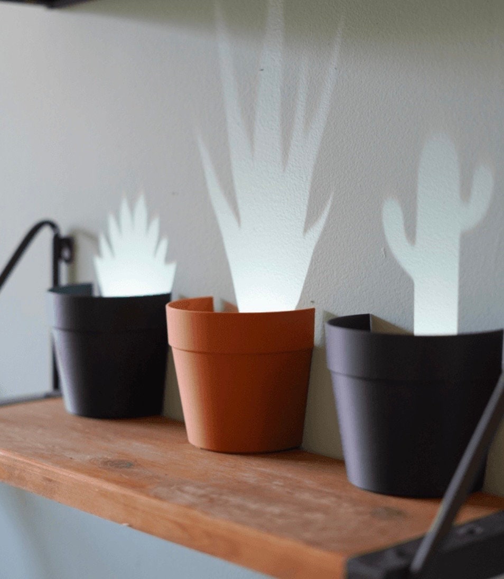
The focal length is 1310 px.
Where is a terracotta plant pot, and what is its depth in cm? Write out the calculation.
Pixel: (241, 375)
Endpoints: (198, 297), (282, 448)
Size in pixels = √((282 − 198)² + (448 − 297)²) = 173 px
Actual size ≈ 13.0 cm
Depth = focal length × actual size ÷ size in pixels = 1310 × 13.0 ÷ 173 = 98.4 cm
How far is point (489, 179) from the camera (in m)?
0.902
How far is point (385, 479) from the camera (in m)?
0.890
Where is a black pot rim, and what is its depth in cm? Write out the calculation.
Pixel: (103, 309)
Endpoints: (48, 306), (165, 315)
Size in pixels = √((165 − 48)² + (315 − 306)²) = 117 px
Actual size ≈ 9.8 cm
Depth = focal length × actual size ÷ size in pixels = 1310 × 9.8 ÷ 117 = 109.7 cm
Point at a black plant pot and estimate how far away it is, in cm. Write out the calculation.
Pixel: (109, 351)
Endpoints: (77, 285), (140, 416)
Size in pixels = √((140 − 77)² + (416 − 285)²) = 145 px
Actual size ≈ 12.3 cm
Depth = focal length × actual size ÷ size in pixels = 1310 × 12.3 ÷ 145 = 111.1 cm
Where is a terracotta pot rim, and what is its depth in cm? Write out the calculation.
Pixel: (237, 329)
Endpoints: (168, 325), (313, 334)
Size in pixels = √((313 − 168)² + (334 − 325)²) = 145 px
Actual size ≈ 10.8 cm
Depth = focal length × actual size ÷ size in pixels = 1310 × 10.8 ÷ 145 = 97.6 cm
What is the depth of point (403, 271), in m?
0.952
